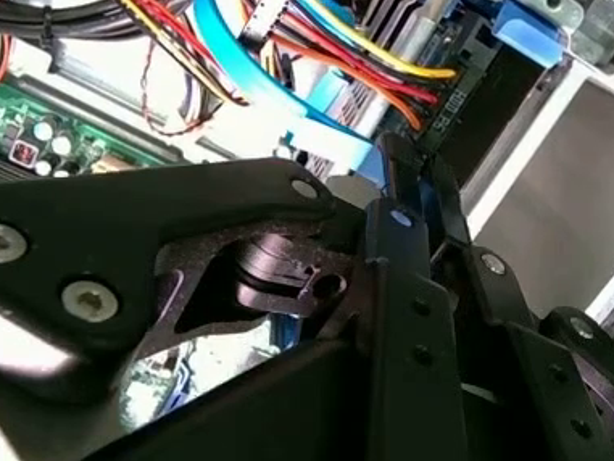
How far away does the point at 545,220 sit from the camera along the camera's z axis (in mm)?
255

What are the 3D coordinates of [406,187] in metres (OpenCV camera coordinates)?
(0.022, -0.009, 0.140)

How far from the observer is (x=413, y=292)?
0.315 feet

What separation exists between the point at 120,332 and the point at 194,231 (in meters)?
0.025

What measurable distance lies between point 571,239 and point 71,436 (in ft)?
0.669

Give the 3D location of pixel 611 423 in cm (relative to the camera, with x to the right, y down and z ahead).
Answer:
(5.3, 3.3, 10.6)

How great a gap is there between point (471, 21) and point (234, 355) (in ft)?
0.818

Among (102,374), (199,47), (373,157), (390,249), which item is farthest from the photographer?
(199,47)

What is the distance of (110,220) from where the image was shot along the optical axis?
85 millimetres

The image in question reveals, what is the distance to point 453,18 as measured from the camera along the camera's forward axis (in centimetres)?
16.0

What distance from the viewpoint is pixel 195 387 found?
0.365 meters

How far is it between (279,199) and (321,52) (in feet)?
0.187

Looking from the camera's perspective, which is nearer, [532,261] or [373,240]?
[373,240]

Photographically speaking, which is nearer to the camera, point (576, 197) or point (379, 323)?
point (379, 323)

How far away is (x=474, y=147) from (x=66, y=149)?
0.202m

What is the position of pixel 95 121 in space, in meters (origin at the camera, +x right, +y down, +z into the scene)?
(-0.098, -0.051, 0.306)

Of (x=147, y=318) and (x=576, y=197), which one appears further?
(x=576, y=197)

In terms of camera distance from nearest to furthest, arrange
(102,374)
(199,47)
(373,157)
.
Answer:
(102,374) < (373,157) < (199,47)

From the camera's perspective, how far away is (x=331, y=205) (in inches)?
4.53

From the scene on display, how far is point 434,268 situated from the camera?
13.1 cm

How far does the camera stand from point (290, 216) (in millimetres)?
106

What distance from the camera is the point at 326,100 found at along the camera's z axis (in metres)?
0.230
